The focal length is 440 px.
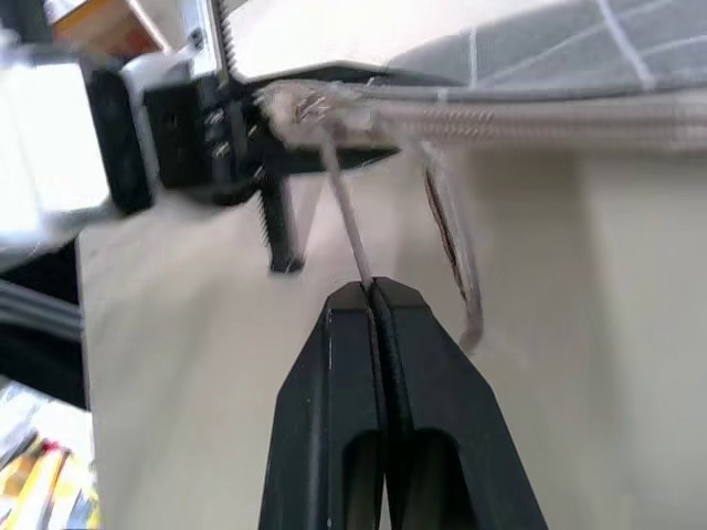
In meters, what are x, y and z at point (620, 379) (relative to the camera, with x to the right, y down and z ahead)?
(0.069, 0.029, 0.109)

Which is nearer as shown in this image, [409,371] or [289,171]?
[409,371]

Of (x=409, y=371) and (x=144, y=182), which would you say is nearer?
(x=409, y=371)

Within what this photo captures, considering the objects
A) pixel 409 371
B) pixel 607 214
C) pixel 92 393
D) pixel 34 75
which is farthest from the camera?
pixel 92 393

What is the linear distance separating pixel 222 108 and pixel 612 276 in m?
0.126

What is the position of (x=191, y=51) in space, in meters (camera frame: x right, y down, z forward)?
(-0.050, -0.069, 0.139)

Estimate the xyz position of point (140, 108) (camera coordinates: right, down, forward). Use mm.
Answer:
(-58, -44, 121)

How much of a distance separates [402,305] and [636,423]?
7.1 centimetres

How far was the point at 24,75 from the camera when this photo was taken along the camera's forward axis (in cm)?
9.3

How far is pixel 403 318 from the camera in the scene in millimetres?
72

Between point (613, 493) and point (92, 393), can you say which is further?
point (92, 393)

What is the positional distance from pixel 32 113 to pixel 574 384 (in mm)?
145

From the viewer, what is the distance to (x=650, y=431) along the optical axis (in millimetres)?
99

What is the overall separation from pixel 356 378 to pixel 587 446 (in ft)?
0.242

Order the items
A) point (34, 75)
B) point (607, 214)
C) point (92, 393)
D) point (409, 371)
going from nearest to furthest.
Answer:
1. point (409, 371)
2. point (34, 75)
3. point (607, 214)
4. point (92, 393)

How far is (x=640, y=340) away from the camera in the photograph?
11.3 cm

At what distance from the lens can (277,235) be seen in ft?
0.525

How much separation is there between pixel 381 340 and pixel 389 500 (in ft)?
0.077

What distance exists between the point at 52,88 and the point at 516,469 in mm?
116

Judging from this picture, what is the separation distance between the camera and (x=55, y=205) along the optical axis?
10.0 cm

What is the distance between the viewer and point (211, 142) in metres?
0.132

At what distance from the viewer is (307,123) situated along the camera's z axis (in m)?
0.118

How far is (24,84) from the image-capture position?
0.307ft
